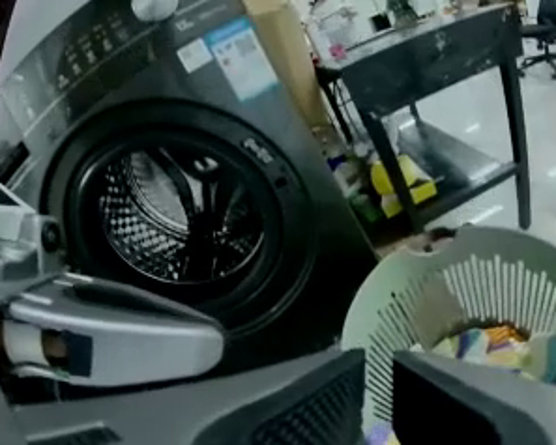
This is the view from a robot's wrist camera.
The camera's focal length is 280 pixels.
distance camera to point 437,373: 0.074 m.
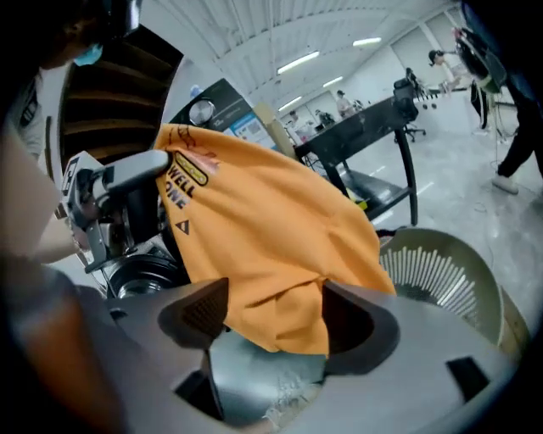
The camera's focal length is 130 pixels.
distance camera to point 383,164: 1.478 m.
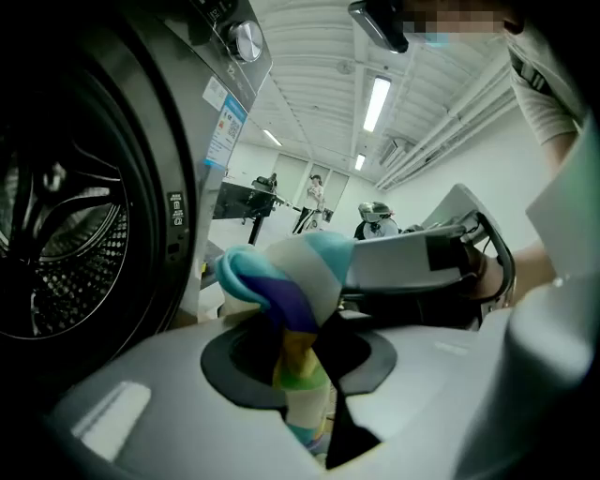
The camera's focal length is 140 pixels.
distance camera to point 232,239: 2.065 m.
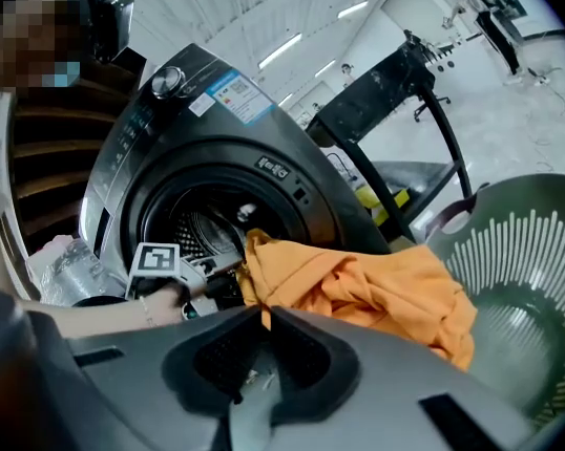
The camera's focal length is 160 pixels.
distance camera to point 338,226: 0.305 m.
